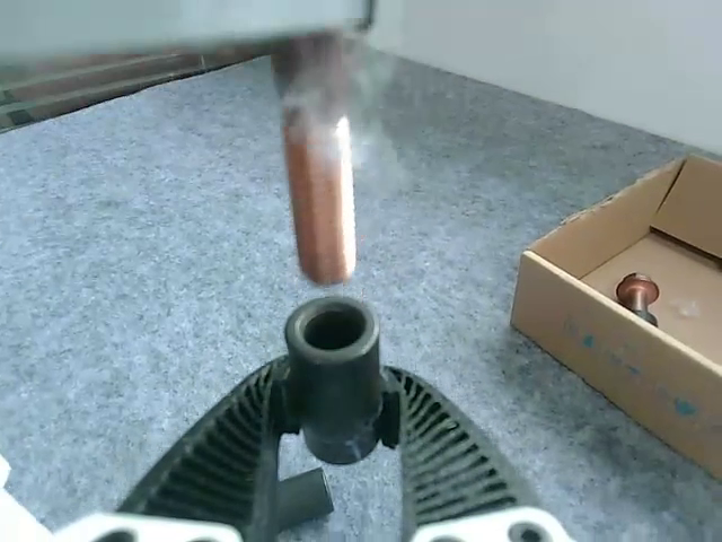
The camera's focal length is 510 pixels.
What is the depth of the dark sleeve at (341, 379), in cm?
10.3
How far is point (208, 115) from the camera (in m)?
0.532
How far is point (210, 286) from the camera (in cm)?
32.1
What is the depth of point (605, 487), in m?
0.210
